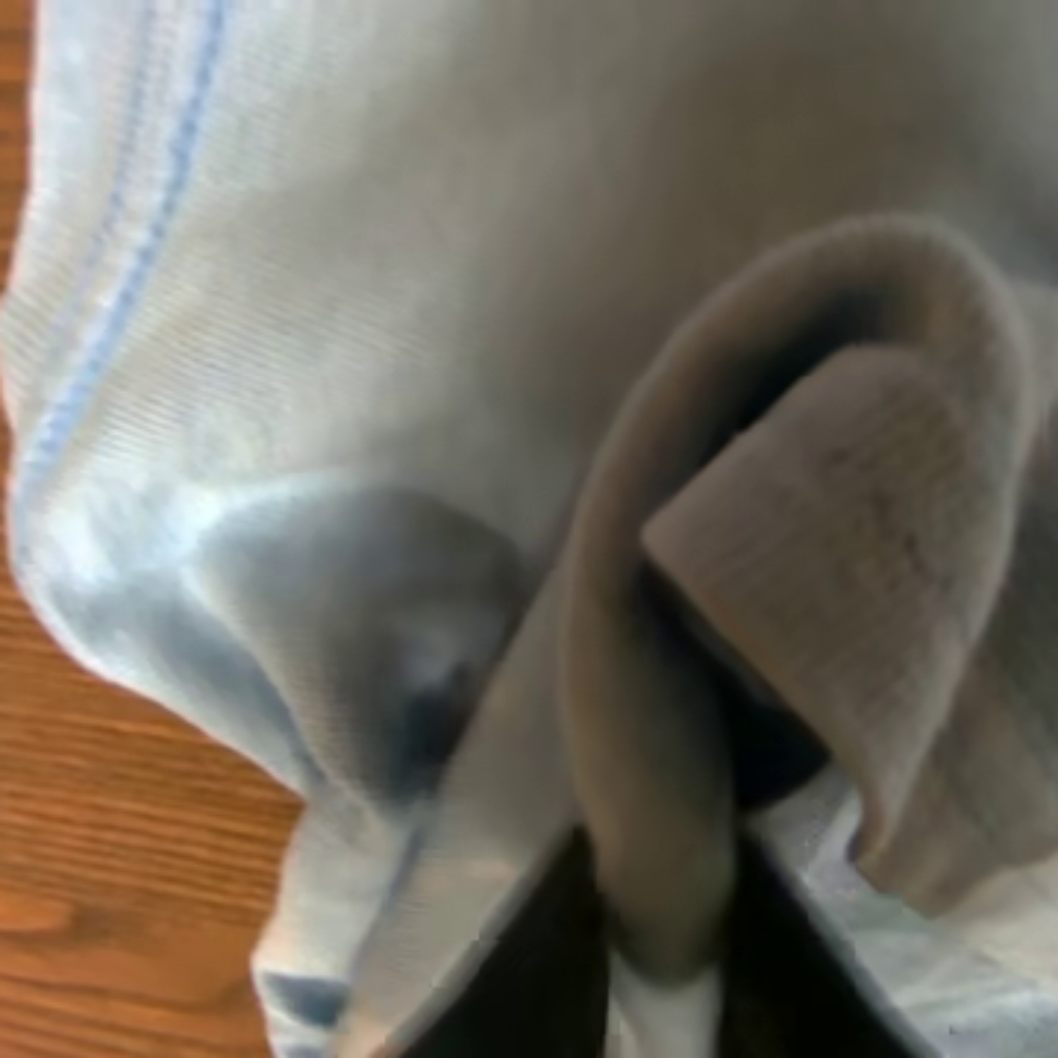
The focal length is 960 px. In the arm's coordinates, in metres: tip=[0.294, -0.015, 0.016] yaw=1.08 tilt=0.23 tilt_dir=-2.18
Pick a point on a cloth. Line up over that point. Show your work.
Cloth: pixel (395, 321)
Where the gripper would land: (662, 869)
Gap right in the picture ~ -0.034 m
Gap up in the picture ~ 0.049 m
Picture right, in the arm's axes = (cos(yaw), sin(yaw)) = (cos(1.08), sin(1.08)) = (0.471, 0.882)
Picture up, in the arm's axes = (-sin(yaw), cos(yaw)) = (-0.882, 0.471)
Move = gap right * picture right + gap up * picture up = -0.034 * (0.471, 0.882) + 0.049 * (-0.882, 0.471) = (-0.059, -0.007) m
Goal = tip + move = (0.294, -0.015) + (-0.059, -0.007) = (0.235, -0.022) m
Length of the move = sqrt((-0.059)**2 + (-0.007)**2) = 0.059 m
Already lined up (within 0.02 m)? 0.059 >= 0.02, so no
